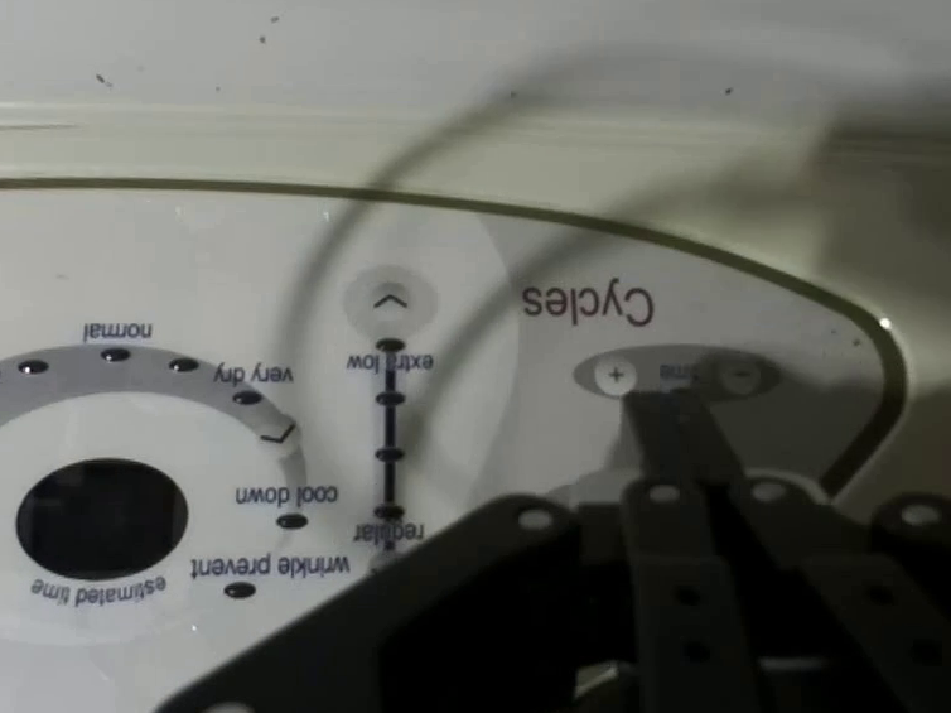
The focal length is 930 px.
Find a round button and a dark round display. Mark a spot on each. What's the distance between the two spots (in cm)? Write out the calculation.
Round button: pixel (613, 369), depth ~ 21.3 cm
Dark round display: pixel (102, 518), depth ~ 19.4 cm
Gap across the image ~ 11.3 cm
Depth gap = 21.3 - 19.4 = 1.9 cm
Distance = sqrt(gap across the image**2 + depth gap**2) = sqrt(11.3**2 + 1.9**2) = 11.5 cm
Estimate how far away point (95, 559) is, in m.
0.192
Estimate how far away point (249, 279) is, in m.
0.212
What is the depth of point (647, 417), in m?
0.155
